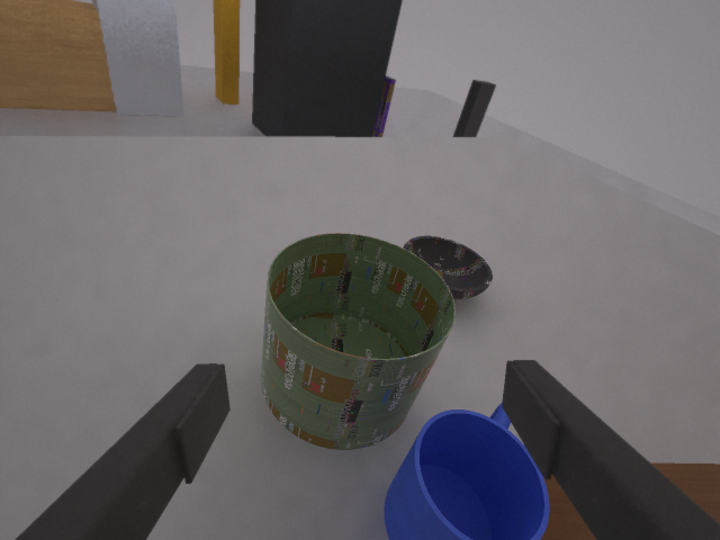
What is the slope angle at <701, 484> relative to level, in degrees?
54 deg

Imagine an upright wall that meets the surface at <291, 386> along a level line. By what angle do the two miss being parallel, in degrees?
1 deg

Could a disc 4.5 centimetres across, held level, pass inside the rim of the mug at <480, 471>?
yes

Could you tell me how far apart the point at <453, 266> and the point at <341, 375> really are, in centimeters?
29.9 centimetres

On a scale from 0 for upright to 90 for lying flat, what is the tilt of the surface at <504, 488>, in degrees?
0 deg

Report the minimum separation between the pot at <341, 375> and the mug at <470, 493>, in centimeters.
2.3 centimetres

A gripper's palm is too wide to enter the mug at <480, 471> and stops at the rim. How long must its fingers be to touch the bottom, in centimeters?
6.6 centimetres

